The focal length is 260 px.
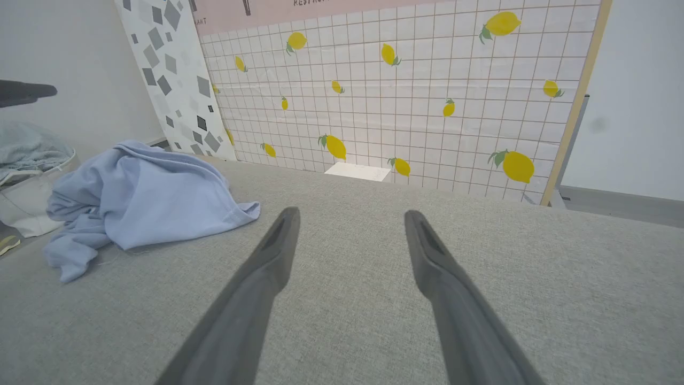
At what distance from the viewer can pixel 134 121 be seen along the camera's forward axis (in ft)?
5.152

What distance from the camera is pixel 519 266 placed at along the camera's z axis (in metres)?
0.213

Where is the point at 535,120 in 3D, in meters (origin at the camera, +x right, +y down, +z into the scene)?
(0.463, -0.172, 0.618)

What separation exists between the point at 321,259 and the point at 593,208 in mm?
946

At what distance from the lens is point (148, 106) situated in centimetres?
159.8

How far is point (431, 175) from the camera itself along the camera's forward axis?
31.93 inches

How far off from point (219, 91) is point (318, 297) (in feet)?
3.607

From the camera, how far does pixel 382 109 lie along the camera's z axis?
78.4 cm

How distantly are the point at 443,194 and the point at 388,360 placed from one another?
8.35 inches

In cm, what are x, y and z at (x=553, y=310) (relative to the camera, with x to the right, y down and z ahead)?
(14.7, 8.2, 17.8)

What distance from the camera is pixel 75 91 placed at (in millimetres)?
1297

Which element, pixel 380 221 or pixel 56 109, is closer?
pixel 380 221

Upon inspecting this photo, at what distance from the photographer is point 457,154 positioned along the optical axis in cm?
74.4

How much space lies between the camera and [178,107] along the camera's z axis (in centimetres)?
123.1

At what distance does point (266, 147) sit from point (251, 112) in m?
0.150

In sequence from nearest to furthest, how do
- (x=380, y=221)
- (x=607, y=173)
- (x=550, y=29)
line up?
(x=380, y=221)
(x=550, y=29)
(x=607, y=173)

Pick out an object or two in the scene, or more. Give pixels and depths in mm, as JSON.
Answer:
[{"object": "lemon-print grid panel", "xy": [401, 107], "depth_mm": 756}]

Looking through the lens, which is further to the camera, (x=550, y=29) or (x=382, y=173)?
(x=382, y=173)
